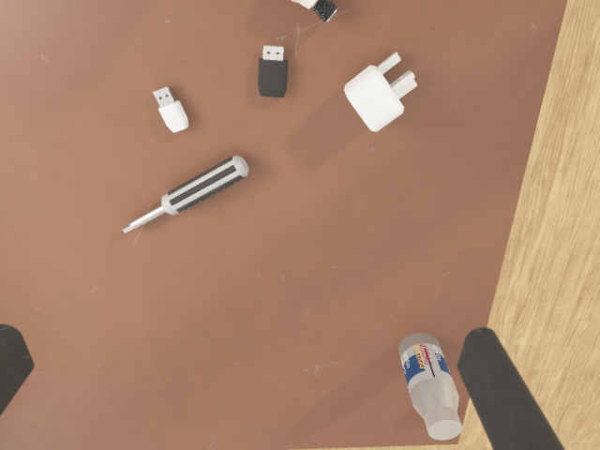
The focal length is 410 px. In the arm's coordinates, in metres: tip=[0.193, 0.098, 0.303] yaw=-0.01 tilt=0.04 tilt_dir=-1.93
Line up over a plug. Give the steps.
Plug: pixel (272, 72)
Where the gripper would land: (283, 97)
Offset right in the picture ≈ -0.008 m
Offset up in the picture ≈ 0.018 m
Picture right, in the arm's axes = (cos(yaw), sin(yaw)) = (cos(-0.01), sin(-0.01)) = (1.000, -0.010)
Picture up, in the arm's axes = (-sin(yaw), cos(yaw)) = (0.010, 1.000)
Move = offset right × picture right + offset up × picture up = -0.008 × (1.000, -0.010) + 0.018 × (0.010, 1.000) = (-0.008, 0.018) m
Goal = tip + move = (0.193, 0.098) + (-0.008, 0.018) = (0.185, 0.116) m
Distance to move = √((-0.008)² + 0.018²) = 0.01970 m
Lined up before moving (within 0.02 m)? 0.01970 < 0.02, so yes
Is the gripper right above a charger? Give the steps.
Charger: pixel (379, 94)
Where the gripper would land: (283, 97)
Offset right in the picture ≈ 0.064 m
Offset up in the picture ≈ 0.011 m
Picture right, in the arm's axes = (cos(yaw), sin(yaw)) = (cos(-0.01), sin(-0.01)) = (1.000, -0.010)
Picture up, in the arm's axes = (-sin(yaw), cos(yaw)) = (0.010, 1.000)
Move = offset right × picture right + offset up × picture up = 0.064 × (1.000, -0.010) + 0.011 × (0.010, 1.000) = (0.064, 0.010) m
Goal = tip + move = (0.193, 0.098) + (0.064, 0.010) = (0.257, 0.108) m
Distance to move = √(0.064² + 0.010²) = 0.065 m
Lined up (within 0.02 m)? 0.065 ≥ 0.02, so no
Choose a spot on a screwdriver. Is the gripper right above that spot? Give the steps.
Screwdriver: pixel (195, 190)
Where the gripper would land: (283, 97)
Offset right in the picture ≈ -0.070 m
Offset up in the picture ≈ -0.071 m
Picture right, in the arm's axes = (cos(yaw), sin(yaw)) = (cos(-0.01), sin(-0.01)) = (1.000, -0.010)
Picture up, in the arm's axes = (-sin(yaw), cos(yaw)) = (0.010, 1.000)
Move = offset right × picture right + offset up × picture up = -0.070 × (1.000, -0.010) + (-0.071) × (0.010, 1.000) = (-0.071, -0.070) m
Goal = tip + move = (0.193, 0.098) + (-0.071, -0.070) = (0.122, 0.028) m
Distance to move = √((-0.071)² + (-0.070)²) = 0.100 m
Lined up (within 0.02 m)? 0.100 ≥ 0.02, so no
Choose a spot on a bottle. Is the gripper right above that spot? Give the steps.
Bottle: pixel (430, 384)
Where the gripper would land: (283, 97)
Offset right in the picture ≈ 0.138 m
Offset up in the picture ≈ -0.245 m
Picture right, in the arm's axes = (cos(yaw), sin(yaw)) = (cos(-0.01), sin(-0.01)) = (1.000, -0.010)
Picture up, in the arm's axes = (-sin(yaw), cos(yaw)) = (0.010, 1.000)
Move = offset right × picture right + offset up × picture up = 0.138 × (1.000, -0.010) + (-0.245) × (0.010, 1.000) = (0.136, -0.246) m
Goal = tip + move = (0.193, 0.098) + (0.136, -0.246) = (0.329, -0.148) m
Distance to move = √(0.136² + (-0.246)²) = 0.281 m
Lined up (within 0.02 m)? 0.281 ≥ 0.02, so no
